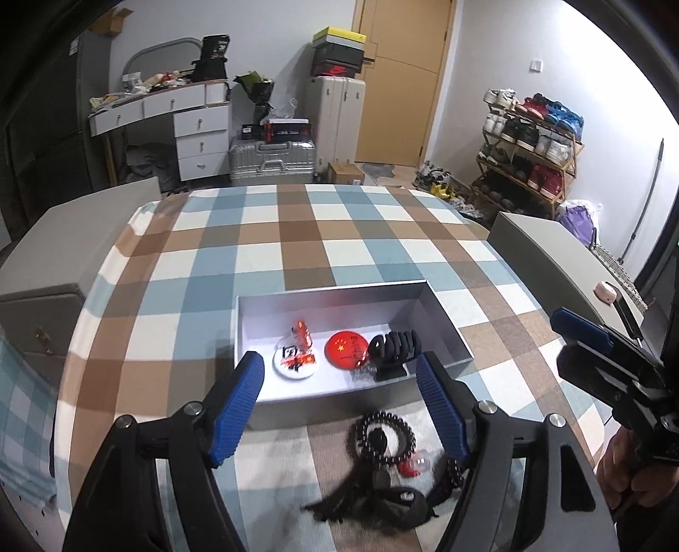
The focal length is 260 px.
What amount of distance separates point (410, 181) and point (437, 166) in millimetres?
513

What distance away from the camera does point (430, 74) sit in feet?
5.296

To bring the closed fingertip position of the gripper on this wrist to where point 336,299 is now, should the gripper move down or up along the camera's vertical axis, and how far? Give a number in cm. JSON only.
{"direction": "up", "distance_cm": 2.7}

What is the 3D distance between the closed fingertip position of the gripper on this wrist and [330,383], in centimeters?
10.8

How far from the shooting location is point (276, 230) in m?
0.397

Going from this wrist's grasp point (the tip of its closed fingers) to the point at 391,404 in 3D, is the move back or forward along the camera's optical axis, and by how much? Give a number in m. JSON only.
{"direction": "forward", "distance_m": 0.072}

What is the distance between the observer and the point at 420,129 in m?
2.029

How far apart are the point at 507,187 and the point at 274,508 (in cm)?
186.7

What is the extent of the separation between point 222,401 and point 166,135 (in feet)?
6.912

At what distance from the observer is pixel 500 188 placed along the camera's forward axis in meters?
1.382

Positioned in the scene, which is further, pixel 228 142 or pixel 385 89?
pixel 385 89

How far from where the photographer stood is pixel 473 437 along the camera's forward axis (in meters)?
0.062

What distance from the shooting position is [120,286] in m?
0.269

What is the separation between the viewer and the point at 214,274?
309mm

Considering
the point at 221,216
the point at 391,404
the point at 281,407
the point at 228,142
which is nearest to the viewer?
the point at 281,407

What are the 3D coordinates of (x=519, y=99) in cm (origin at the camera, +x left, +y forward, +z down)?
(-113.7, 101.7, -120.7)

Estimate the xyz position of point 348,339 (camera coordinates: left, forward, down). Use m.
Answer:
(-0.008, 0.256, 0.048)

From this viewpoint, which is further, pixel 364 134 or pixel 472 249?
pixel 364 134

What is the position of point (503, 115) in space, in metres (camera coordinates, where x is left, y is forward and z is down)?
(-0.995, 1.092, -1.063)

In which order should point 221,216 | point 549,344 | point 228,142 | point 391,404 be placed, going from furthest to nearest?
point 228,142, point 221,216, point 549,344, point 391,404

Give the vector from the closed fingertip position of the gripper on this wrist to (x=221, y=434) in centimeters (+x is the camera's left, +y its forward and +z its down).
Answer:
(3.5, -6.7, 0.8)

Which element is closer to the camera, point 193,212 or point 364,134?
point 193,212

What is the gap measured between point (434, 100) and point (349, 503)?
266.7 centimetres

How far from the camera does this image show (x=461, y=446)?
0.061 m

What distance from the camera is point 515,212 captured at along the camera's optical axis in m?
1.240

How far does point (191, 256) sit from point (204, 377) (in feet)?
0.644

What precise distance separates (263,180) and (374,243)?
1148 mm
